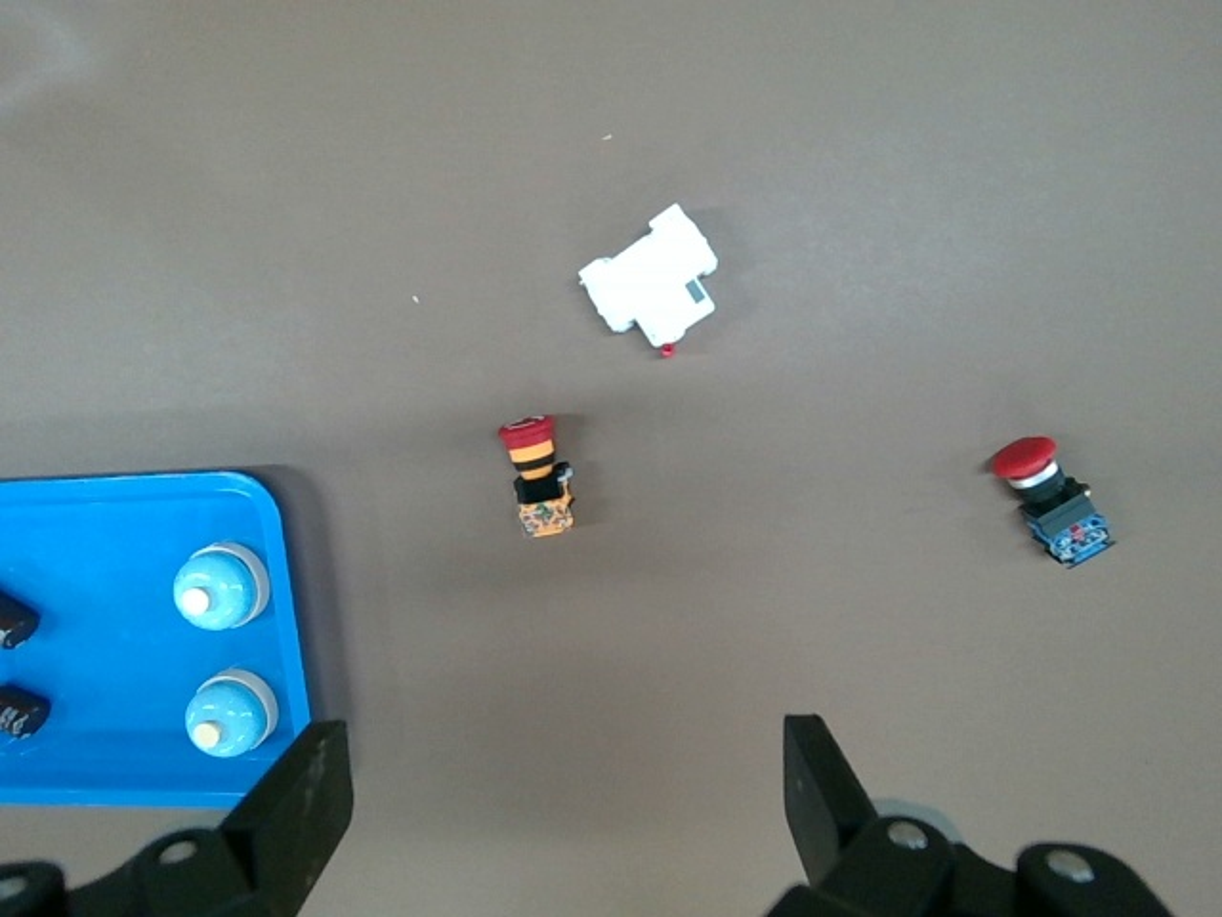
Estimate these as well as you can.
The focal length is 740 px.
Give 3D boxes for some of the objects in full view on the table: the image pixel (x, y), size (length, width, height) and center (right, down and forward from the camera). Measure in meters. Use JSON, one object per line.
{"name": "red-capped toy figure", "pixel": [541, 486], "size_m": [0.078, 0.037, 0.032], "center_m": [-0.045, 0.010, 0.500]}

